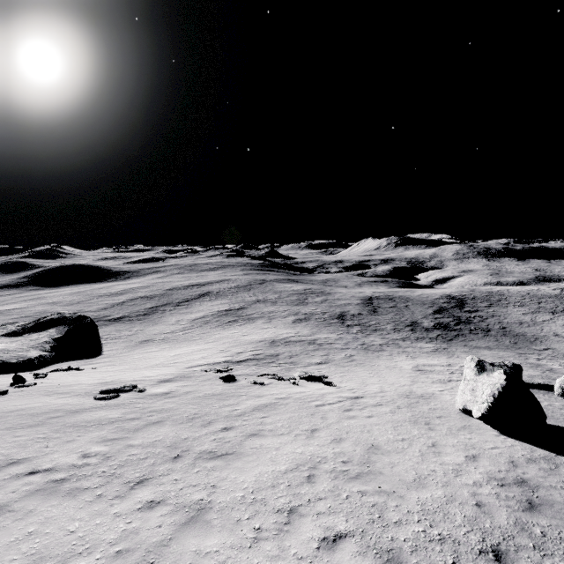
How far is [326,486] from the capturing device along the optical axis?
739cm

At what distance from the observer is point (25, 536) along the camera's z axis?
5.70m

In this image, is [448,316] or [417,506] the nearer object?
[417,506]

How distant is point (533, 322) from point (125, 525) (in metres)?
61.0

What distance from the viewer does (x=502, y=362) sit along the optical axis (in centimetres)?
2100

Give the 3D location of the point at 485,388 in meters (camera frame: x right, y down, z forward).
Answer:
(8.08, 4.22, 11.21)

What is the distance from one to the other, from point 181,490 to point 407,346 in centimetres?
3261

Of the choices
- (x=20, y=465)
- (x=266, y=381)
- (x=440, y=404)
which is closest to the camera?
(x=20, y=465)

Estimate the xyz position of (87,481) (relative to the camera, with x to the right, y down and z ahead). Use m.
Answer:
(-5.13, 5.27, 7.45)

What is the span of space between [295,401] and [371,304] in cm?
4869

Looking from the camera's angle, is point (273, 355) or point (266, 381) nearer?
point (266, 381)

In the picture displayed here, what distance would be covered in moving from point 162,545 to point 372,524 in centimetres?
439

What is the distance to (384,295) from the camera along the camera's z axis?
67.7 metres

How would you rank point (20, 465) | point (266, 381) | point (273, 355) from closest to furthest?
point (20, 465), point (266, 381), point (273, 355)

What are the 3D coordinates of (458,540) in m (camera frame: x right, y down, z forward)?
(3.65, 5.34, 5.82)

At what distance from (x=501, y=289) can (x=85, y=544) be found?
8991 centimetres

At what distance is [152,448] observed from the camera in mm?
9172

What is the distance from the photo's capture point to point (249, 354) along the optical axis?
27.7m

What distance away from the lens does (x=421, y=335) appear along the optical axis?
4091 cm

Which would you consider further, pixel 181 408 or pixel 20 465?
pixel 181 408

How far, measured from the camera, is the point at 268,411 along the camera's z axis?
12578 millimetres

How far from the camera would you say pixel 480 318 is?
161 ft

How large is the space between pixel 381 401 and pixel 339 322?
3240 centimetres
